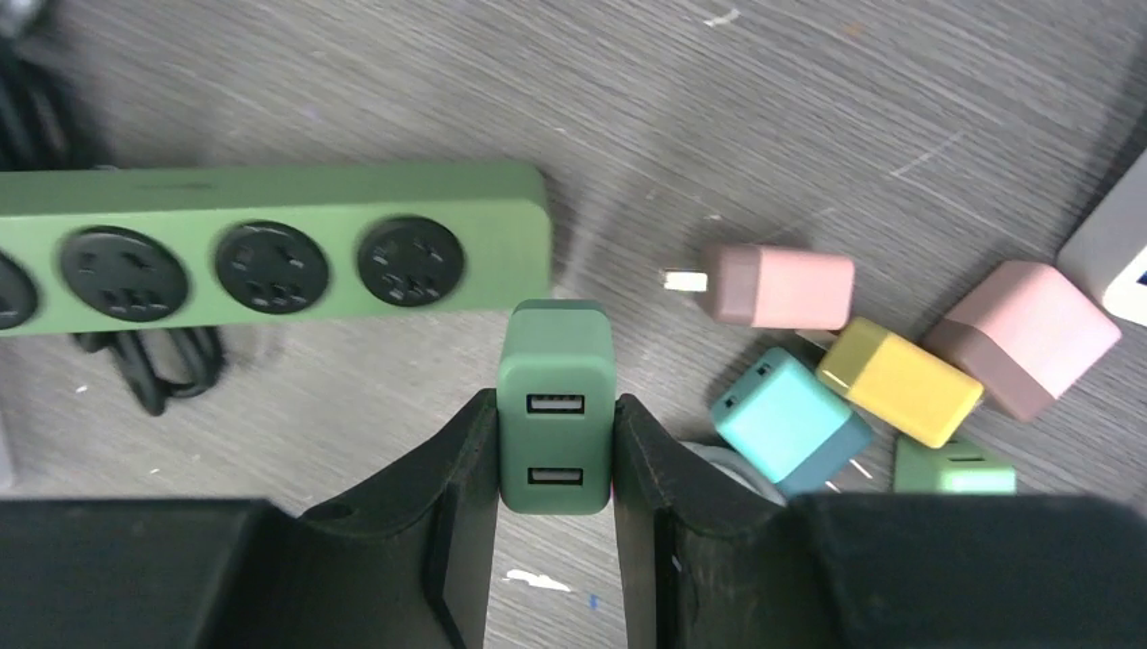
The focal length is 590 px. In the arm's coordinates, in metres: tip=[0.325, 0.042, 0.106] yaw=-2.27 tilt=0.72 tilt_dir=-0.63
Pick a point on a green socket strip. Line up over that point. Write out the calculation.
Green socket strip: at (407, 237)
Spot straight below the gripper: (554, 402)
Error right in the picture: about -0.048 m
Error up in the picture: about 0.042 m
Picture right, in the arm's axes = (cos(yaw), sin(yaw)) = (cos(-2.27), sin(-2.27)) = (-0.644, -0.765)
Picture up, in the arm's axes = (-sin(yaw), cos(yaw)) = (0.765, -0.644)
Move = error right * picture right + error up * picture up = -0.048 * (-0.644, -0.765) + 0.042 * (0.765, -0.644) = (0.063, 0.010) m
New position = tip + move = (0.325, 0.042) + (0.063, 0.010) = (0.388, 0.052) m
Length of the move = sqrt(0.063^2 + 0.010^2) = 0.064 m
Lined up before the move (within 0.02 m)? 0.064 >= 0.02, so no
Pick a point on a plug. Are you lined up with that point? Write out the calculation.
Plug: at (555, 368)
Spot straight below the gripper: (554, 402)
Error right in the picture: about 0.002 m
Error up in the picture: about 0.015 m
Picture right, in the arm's axes = (cos(yaw), sin(yaw)) = (cos(-2.27), sin(-2.27)) = (-0.644, -0.765)
Picture up, in the arm's axes = (-sin(yaw), cos(yaw)) = (0.765, -0.644)
Move = error right * picture right + error up * picture up = 0.002 * (-0.644, -0.765) + 0.015 * (0.765, -0.644) = (0.010, -0.011) m
New position = tip + move = (0.325, 0.042) + (0.010, -0.011) = (0.335, 0.031) m
Length of the move = sqrt(0.010^2 + (-0.011)^2) = 0.015 m
Lined up (within 0.02 m)? 0.015 < 0.02, so yes
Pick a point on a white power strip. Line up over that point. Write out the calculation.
White power strip: at (1101, 262)
Spot straight below the gripper: (554, 402)
Error right in the picture: about 0.185 m
Error up in the picture: about 0.034 m
Picture right, in the arm's axes = (cos(yaw), sin(yaw)) = (cos(-2.27), sin(-2.27)) = (-0.644, -0.765)
Picture up, in the arm's axes = (-sin(yaw), cos(yaw)) = (0.765, -0.644)
Move = error right * picture right + error up * picture up = 0.185 * (-0.644, -0.765) + 0.034 * (0.765, -0.644) = (-0.093, -0.163) m
New position = tip + move = (0.325, 0.042) + (-0.093, -0.163) = (0.232, -0.121) m
Length of the move = sqrt((-0.093)^2 + (-0.163)^2) = 0.188 m
Lined up before the move (within 0.02 m)? 0.188 >= 0.02, so no
